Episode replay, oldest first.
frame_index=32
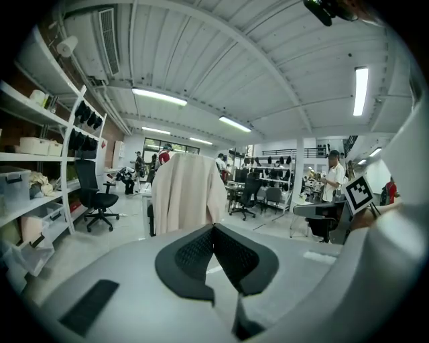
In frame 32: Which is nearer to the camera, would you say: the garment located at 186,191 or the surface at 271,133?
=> the garment located at 186,191
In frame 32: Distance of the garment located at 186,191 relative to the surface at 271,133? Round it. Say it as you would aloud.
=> four hundred sixty centimetres
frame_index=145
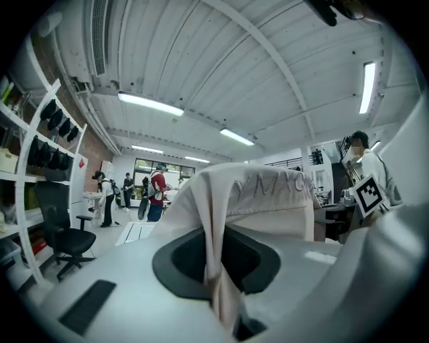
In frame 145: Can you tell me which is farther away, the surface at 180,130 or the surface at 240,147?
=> the surface at 240,147
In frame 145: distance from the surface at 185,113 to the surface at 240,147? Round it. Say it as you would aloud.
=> two hundred eighty-three centimetres
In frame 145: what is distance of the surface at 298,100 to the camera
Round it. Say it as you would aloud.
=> one hundred fifty-two centimetres
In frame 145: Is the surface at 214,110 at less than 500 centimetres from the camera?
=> yep
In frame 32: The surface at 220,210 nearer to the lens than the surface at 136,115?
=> yep
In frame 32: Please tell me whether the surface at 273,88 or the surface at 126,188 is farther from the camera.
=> the surface at 126,188
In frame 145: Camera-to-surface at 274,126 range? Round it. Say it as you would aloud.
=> two hundred thirty-six centimetres
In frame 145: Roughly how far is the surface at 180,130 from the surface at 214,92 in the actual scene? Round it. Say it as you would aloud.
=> one hundred seventy-nine centimetres
